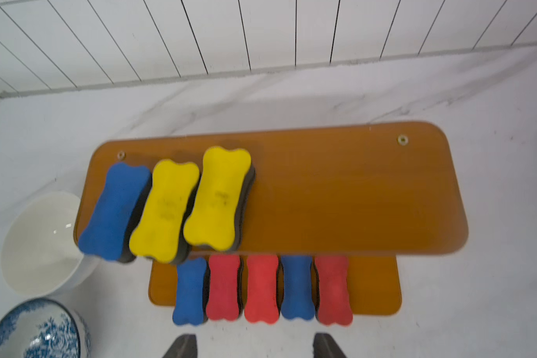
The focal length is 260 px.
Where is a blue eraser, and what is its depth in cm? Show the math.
Pixel: (104, 240)
Opposite edges: (104, 258), (125, 164)
Size in the image = √((125 - 104)² + (258 - 164)²) = 96 px
Physical size ≈ 7.1 cm
Distance from the camera = focal length × physical size / size in the image = 260 × 7.1 / 96 = 19.2 cm
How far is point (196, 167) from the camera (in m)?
0.202
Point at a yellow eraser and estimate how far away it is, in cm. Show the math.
Pixel: (155, 241)
Opposite edges: (156, 260), (171, 160)
Size in the image = √((171 - 156)² + (260 - 160)²) = 101 px
Physical size ≈ 7.2 cm
Distance from the camera = focal length × physical size / size in the image = 260 × 7.2 / 101 = 18.5 cm
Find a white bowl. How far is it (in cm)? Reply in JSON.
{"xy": [46, 266], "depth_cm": 35.8}
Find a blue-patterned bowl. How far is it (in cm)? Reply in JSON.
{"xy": [36, 352], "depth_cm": 32.0}
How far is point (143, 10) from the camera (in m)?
0.382
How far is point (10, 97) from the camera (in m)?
0.528
